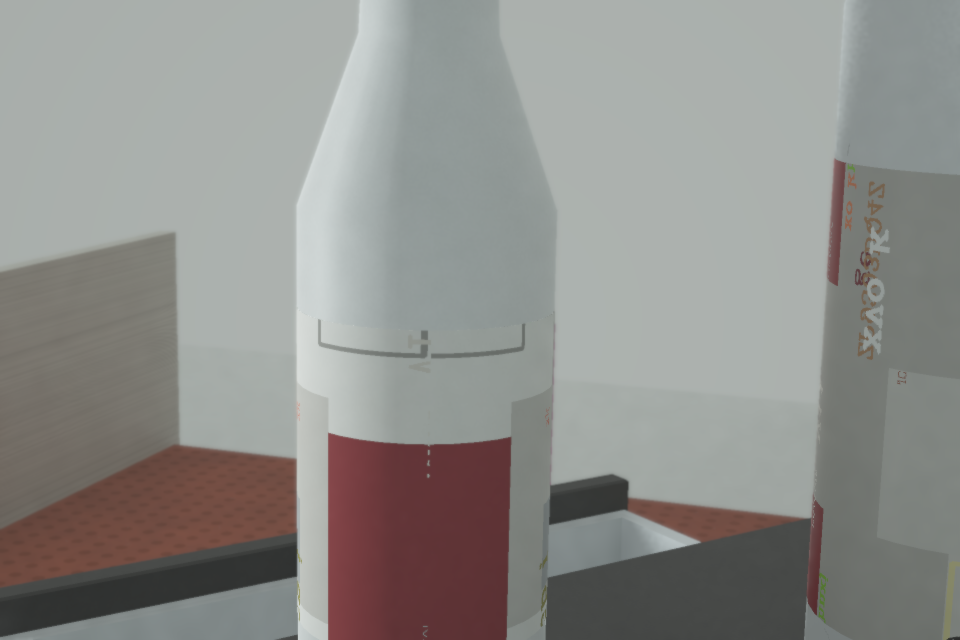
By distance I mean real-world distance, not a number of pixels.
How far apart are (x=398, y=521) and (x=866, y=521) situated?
0.11m

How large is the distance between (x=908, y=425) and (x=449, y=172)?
116 millimetres

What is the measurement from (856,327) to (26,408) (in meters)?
1.29

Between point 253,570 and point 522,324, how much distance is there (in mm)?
285

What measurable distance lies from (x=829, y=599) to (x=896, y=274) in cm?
8.2

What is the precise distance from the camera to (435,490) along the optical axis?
32.7cm

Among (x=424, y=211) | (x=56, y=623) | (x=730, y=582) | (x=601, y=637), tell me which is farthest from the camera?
(x=56, y=623)

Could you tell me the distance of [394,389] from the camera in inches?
12.73

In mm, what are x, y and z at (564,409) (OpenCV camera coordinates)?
(277, 293, 4919)

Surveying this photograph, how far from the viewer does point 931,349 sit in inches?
12.86

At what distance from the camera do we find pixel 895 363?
33.3cm

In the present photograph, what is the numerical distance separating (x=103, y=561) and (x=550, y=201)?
115.2 cm

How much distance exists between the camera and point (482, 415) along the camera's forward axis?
32.7cm

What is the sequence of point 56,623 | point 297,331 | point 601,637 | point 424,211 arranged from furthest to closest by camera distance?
point 56,623, point 601,637, point 297,331, point 424,211

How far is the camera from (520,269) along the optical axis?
0.33 metres

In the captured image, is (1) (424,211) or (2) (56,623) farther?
(2) (56,623)

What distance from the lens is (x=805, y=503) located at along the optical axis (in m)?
3.97

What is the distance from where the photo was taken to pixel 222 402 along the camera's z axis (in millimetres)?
4925

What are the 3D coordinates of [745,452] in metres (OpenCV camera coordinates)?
(0.787, 0.393, 4.449)

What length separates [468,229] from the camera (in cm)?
31.8

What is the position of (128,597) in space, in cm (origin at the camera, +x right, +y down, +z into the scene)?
(-12.9, 10.2, 55.2)

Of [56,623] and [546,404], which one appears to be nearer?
[546,404]

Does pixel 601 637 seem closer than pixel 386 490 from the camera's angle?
No
